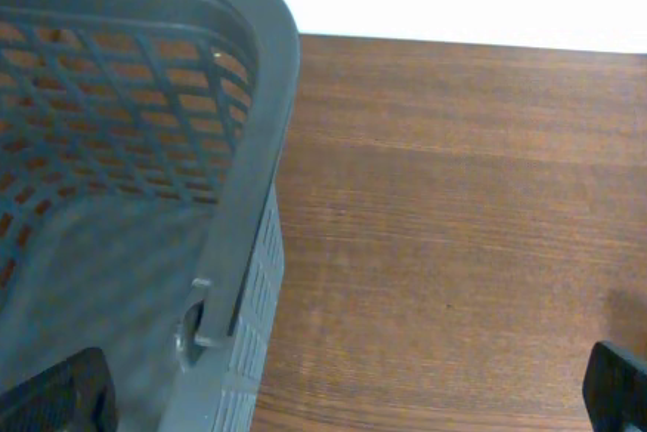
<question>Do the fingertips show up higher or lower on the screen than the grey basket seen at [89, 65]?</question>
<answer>Lower.</answer>
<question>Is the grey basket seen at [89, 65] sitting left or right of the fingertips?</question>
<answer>Left.</answer>
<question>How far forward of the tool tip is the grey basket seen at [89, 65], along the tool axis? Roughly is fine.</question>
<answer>About 0.24 m.</answer>
